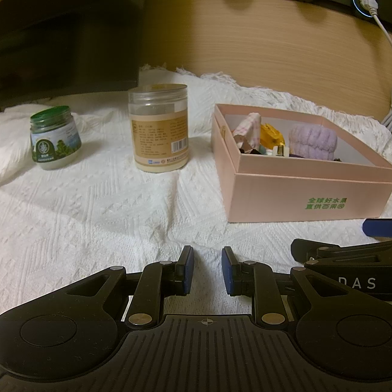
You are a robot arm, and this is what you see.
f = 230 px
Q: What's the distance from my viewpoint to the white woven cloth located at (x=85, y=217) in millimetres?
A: 203
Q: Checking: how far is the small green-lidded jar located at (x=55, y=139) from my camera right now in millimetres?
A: 266
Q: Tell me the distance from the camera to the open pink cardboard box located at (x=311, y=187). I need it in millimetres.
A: 180
